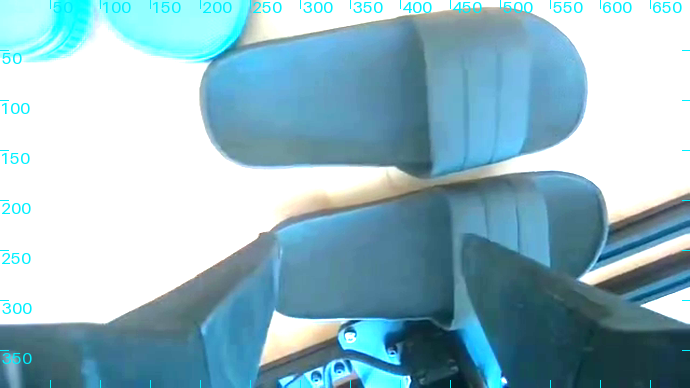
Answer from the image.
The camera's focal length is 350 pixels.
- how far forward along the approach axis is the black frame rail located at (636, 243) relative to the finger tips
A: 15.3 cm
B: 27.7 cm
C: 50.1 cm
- A: 15.3 cm
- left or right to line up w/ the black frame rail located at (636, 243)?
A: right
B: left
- A: right
